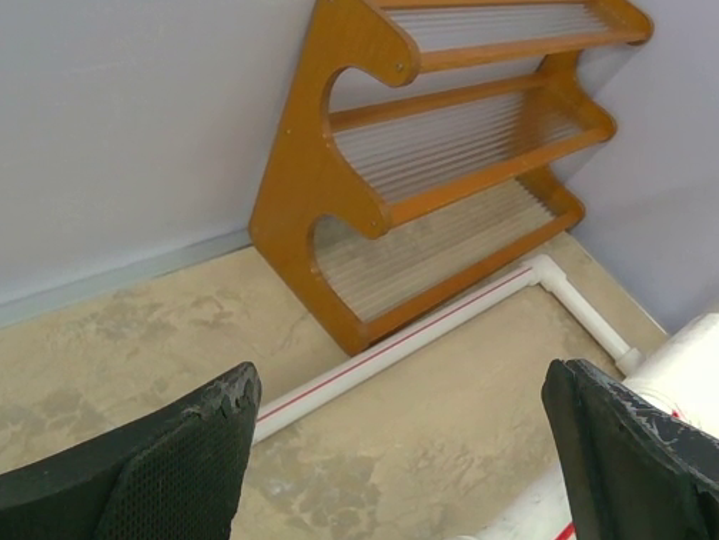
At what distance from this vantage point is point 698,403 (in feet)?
0.603

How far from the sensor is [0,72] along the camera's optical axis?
40.4cm

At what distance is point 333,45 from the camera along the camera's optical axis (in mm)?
506

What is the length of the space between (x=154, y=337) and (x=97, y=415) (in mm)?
85

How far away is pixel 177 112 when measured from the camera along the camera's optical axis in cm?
51.1

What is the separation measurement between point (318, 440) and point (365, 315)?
157 mm

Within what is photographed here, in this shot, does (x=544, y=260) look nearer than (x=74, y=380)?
No

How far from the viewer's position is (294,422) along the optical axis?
1.862 feet

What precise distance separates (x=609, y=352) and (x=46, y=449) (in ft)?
1.976

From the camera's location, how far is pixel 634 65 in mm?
793

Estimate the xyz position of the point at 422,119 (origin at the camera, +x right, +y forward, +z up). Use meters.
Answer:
(0.077, 0.726, 0.179)

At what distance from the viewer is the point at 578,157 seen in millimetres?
901

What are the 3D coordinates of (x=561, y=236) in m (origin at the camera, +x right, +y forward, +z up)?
(0.299, 0.875, 0.050)

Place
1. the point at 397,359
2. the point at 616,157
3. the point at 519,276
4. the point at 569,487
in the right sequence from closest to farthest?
the point at 569,487 → the point at 397,359 → the point at 519,276 → the point at 616,157

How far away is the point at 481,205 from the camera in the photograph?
2.833ft

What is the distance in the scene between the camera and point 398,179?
2.326 feet

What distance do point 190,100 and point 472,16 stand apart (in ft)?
0.945

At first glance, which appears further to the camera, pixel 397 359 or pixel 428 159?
pixel 428 159

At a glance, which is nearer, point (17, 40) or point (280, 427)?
point (17, 40)

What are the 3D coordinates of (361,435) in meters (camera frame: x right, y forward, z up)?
(0.004, 0.583, -0.155)

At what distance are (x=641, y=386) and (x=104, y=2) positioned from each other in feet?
1.276

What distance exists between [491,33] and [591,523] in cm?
57.0

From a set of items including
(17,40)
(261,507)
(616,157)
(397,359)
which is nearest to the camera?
(17,40)
